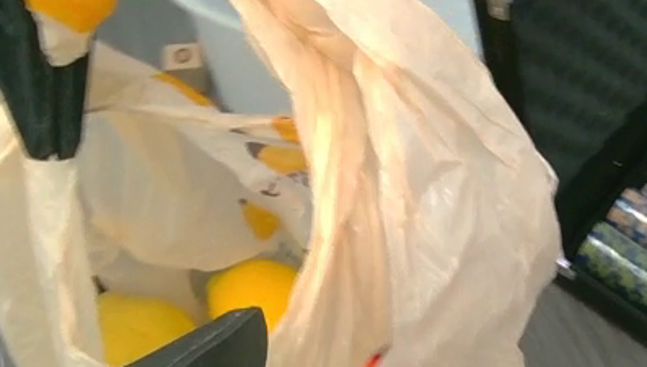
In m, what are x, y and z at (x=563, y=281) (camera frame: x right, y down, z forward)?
(0.178, 0.072, 0.502)

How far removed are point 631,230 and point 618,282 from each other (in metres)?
0.045

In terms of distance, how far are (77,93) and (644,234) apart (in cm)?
40.1

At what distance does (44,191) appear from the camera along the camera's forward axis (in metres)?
0.259

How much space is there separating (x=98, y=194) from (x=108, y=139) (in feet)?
0.097

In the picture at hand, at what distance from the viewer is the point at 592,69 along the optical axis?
48.3 centimetres

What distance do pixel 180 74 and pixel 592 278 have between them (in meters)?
0.373

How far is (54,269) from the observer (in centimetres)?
24.5

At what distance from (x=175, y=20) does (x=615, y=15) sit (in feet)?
1.315

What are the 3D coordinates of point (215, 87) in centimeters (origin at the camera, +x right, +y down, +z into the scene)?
(-8.4, -7.7, 61.6)

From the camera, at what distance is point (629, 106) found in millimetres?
548

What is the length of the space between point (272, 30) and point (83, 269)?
113 millimetres

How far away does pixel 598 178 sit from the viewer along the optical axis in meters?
0.518

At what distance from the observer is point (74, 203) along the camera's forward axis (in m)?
0.253

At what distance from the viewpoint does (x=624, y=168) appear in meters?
0.528

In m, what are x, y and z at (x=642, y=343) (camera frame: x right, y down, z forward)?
(0.231, 0.115, 0.473)

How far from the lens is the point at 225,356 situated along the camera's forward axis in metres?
0.134

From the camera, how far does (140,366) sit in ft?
0.384
